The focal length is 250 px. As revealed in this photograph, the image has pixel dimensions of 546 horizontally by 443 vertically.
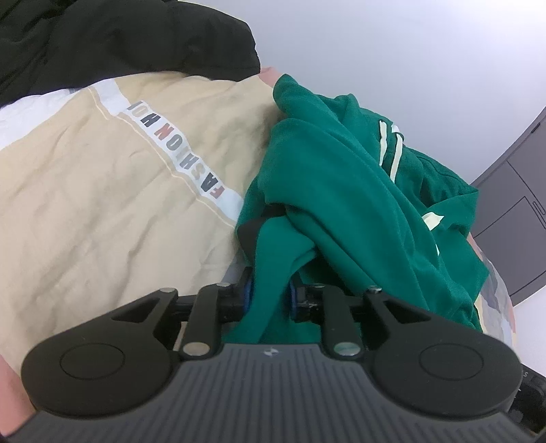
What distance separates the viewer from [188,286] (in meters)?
0.166

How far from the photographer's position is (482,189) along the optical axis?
4.371 feet

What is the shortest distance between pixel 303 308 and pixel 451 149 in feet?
5.686

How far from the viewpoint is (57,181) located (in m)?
0.115

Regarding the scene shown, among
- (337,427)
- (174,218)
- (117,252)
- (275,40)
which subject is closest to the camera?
(337,427)

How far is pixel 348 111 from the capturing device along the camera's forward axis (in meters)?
0.358

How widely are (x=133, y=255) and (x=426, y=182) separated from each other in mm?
478

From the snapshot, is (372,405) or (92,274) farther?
(92,274)

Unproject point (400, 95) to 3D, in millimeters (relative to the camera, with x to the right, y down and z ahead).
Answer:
(708, -718, 1209)

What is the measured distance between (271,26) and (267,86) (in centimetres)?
107.1

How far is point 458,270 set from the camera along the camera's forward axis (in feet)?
1.125

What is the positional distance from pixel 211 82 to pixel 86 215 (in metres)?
0.272

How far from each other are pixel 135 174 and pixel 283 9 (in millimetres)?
1366

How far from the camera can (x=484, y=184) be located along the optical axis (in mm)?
1325

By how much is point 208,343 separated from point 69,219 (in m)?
0.120

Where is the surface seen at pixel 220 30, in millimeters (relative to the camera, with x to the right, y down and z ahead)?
(-82, -283, 296)

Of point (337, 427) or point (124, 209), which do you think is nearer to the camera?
point (337, 427)

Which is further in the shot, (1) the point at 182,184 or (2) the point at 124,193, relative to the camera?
(1) the point at 182,184

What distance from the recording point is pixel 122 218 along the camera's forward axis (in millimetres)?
155

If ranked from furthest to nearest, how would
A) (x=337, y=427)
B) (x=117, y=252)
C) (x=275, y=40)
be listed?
(x=275, y=40) > (x=117, y=252) > (x=337, y=427)

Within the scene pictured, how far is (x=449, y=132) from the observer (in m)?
1.261

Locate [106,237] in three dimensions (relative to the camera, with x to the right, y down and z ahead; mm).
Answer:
(-109, 9, 140)

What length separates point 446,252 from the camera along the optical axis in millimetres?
353
